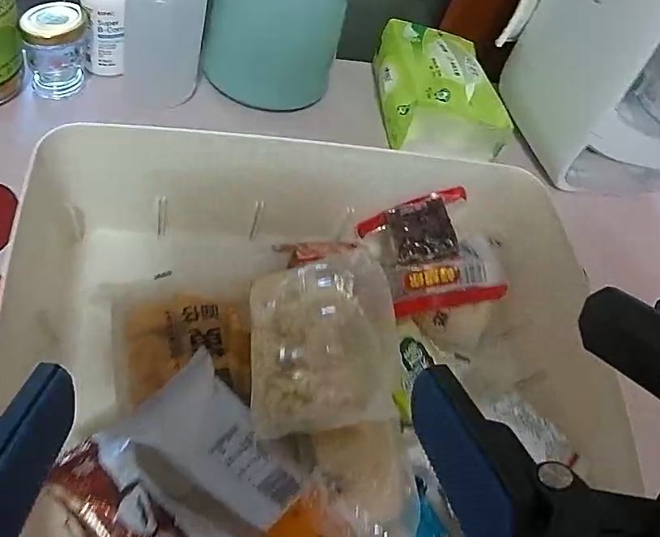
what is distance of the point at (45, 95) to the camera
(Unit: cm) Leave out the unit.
34.0
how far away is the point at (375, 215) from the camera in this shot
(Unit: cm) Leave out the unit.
32.7
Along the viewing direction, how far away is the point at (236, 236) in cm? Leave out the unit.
32.0
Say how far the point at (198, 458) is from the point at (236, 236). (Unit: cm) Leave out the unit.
16.3
